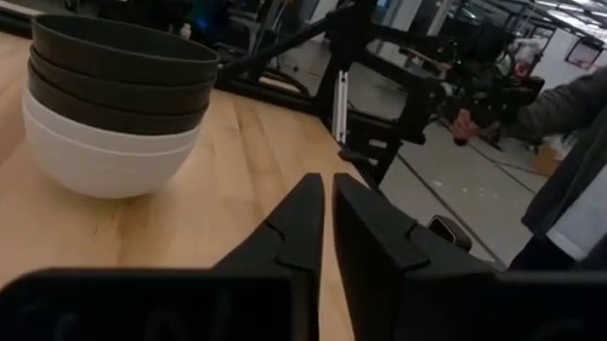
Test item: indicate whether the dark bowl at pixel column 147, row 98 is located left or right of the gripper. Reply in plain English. With respect to the fingers, the dark bowl at pixel column 147, row 98 is located on the left.
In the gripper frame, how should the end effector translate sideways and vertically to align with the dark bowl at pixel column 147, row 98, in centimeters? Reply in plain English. To center the dark bowl at pixel column 147, row 98 on the tool axis, the gripper moves 11.9 centimeters to the left and 2.5 centimeters down.
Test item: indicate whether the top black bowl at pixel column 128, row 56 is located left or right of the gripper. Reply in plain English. With respect to the fingers, the top black bowl at pixel column 128, row 56 is located on the left.
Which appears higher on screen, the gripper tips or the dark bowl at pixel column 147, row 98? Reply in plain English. In the camera image, the dark bowl at pixel column 147, row 98 appears higher than the gripper tips.
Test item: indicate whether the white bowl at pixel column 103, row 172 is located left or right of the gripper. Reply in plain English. With respect to the fingers, the white bowl at pixel column 103, row 172 is located on the left.
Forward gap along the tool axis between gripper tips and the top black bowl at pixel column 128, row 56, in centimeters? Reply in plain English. The top black bowl at pixel column 128, row 56 lies ahead of the gripper tips, along the gripper axis, by 17.3 centimeters.
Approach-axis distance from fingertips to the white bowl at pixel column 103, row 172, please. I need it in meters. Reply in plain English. In the gripper's forward direction, the gap from the tips to the white bowl at pixel column 103, row 172 measures 0.177 meters.
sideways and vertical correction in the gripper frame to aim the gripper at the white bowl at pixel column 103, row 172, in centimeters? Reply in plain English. The sideways and vertical offset from the gripper's axis to the white bowl at pixel column 103, row 172 is 15.9 centimeters to the left and 8.3 centimeters down.
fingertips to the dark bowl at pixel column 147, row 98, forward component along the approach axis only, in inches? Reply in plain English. Depth-wise, along the approach, the dark bowl at pixel column 147, row 98 lies in front of the fingers by 7.2 inches.
